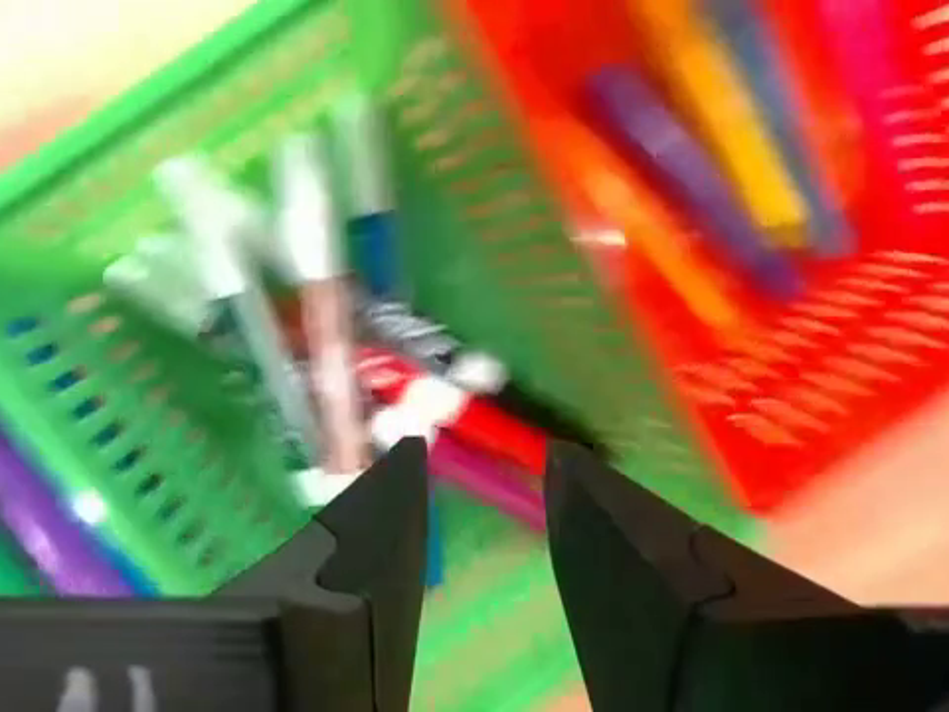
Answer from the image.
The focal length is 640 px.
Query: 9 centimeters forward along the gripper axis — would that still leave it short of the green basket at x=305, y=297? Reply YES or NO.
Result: NO
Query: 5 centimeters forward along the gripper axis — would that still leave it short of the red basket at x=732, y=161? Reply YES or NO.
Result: YES
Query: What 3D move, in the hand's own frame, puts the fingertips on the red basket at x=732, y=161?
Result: right: 6.7 centimeters; up: 4.8 centimeters; forward: 8.0 centimeters
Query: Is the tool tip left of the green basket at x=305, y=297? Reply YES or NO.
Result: NO
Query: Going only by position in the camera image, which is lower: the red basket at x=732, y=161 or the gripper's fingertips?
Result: the gripper's fingertips
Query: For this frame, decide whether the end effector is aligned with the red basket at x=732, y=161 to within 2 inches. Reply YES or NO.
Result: NO
